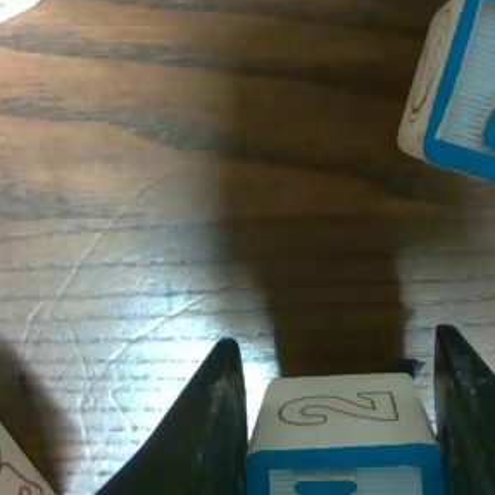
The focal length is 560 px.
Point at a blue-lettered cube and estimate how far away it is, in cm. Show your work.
Pixel: (342, 433)
Edge pixels: (254, 434), (432, 434)
Span in pixels = 432 - 254 = 178 px
Physical span ≈ 2.8 cm
Depth = focal length · physical span / span in pixels = 560 · 2.8 / 178 = 8.8 cm
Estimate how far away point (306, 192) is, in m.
0.118
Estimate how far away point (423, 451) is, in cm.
8.2
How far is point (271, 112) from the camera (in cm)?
11.6
